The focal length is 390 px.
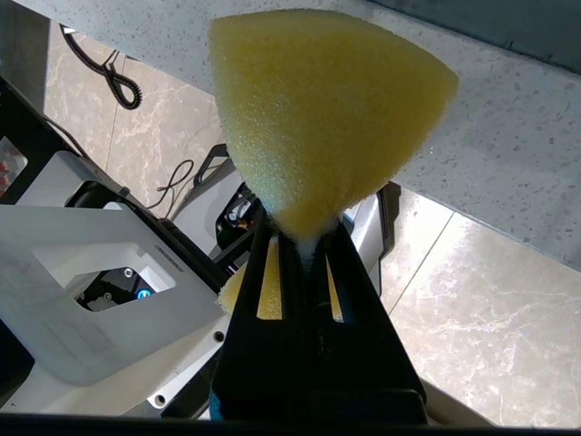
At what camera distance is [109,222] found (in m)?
0.386

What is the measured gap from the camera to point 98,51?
1.535 metres

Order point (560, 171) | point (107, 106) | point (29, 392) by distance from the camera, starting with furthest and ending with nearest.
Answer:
point (107, 106) → point (560, 171) → point (29, 392)

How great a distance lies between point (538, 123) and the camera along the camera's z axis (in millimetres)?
253

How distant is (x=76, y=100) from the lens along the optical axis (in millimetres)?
1635

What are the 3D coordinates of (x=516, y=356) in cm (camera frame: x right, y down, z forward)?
(66.8, 41.2, 120.2)

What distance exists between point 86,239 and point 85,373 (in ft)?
0.499

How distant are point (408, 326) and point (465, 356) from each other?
0.188 meters

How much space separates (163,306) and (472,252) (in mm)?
1059

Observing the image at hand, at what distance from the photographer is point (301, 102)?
0.309 feet

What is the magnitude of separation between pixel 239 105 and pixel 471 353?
4.481 feet

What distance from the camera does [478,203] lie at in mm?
279

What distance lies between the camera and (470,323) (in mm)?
1229

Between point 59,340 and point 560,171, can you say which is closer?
point 59,340

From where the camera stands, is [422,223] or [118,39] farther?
[422,223]

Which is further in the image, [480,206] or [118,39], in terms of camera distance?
[118,39]

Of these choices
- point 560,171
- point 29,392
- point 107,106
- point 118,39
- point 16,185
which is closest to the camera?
point 29,392

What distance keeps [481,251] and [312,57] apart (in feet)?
3.975

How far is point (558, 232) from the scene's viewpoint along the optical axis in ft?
0.874

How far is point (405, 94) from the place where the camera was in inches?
3.99

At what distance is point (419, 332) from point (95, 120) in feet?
4.980

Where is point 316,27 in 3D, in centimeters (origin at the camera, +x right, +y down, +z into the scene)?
(0.6, -4.4, 9.0)

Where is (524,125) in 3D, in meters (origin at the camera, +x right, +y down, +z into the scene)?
(0.147, -0.059, 0.256)
